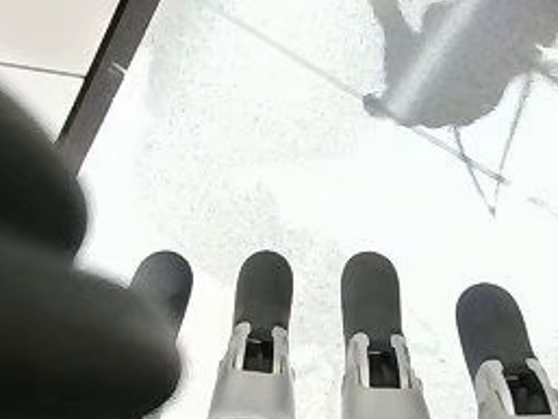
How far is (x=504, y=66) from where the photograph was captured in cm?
51.8

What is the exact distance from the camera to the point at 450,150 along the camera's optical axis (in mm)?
537

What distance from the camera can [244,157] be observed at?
0.579m

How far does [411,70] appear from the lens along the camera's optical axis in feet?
1.759

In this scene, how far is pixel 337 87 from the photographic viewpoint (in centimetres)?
55.2

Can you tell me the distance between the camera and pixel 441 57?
0.529 metres

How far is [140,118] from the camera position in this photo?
1.962ft

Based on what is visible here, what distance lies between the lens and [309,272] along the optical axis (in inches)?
22.78

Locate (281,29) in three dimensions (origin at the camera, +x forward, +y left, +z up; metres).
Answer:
(0.558, -0.001, 0.150)

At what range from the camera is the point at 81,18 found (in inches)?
19.41

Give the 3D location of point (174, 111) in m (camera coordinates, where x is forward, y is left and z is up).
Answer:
(0.590, 0.095, 0.088)

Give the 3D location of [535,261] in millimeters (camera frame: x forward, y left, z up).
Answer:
(531, -208, -44)
